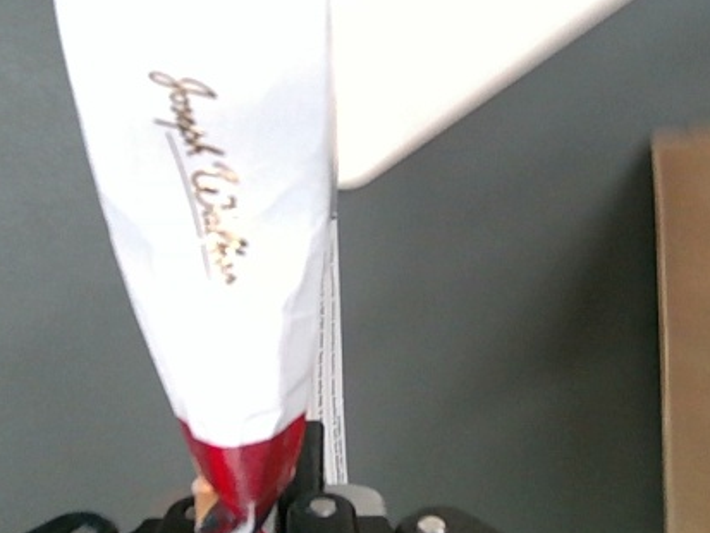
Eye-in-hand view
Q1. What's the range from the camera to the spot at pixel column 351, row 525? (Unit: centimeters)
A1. 11.5 centimeters

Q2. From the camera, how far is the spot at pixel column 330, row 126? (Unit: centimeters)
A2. 7.6 centimeters

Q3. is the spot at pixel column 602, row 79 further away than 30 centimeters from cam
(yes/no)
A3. Yes

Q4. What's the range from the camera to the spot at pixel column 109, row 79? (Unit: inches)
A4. 2.8 inches

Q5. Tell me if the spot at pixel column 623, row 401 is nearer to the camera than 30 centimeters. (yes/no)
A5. No

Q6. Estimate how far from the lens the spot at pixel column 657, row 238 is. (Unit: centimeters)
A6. 51.7 centimeters

